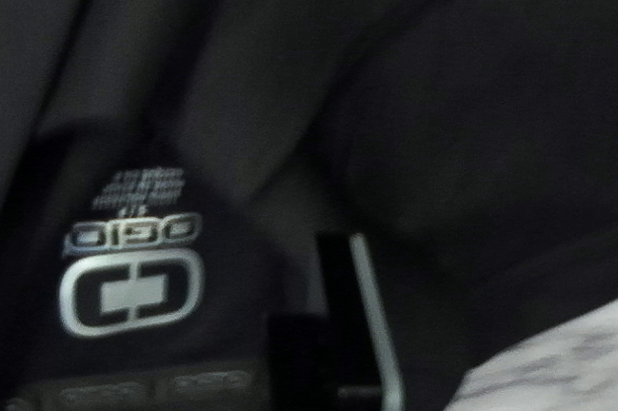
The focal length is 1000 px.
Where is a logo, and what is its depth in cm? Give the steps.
Location: (135, 287)
Endpoints: (59, 300), (202, 282)
Size in pixels = √((202 − 59)² + (300 − 282)²) = 144 px
Physical size ≈ 3.8 cm
Distance from the camera = focal length × physical size ÷ size in pixels = 1000 × 3.8 ÷ 144 = 26.4 cm
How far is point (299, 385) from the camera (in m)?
0.12
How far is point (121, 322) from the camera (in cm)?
26.6
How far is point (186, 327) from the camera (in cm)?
27.3
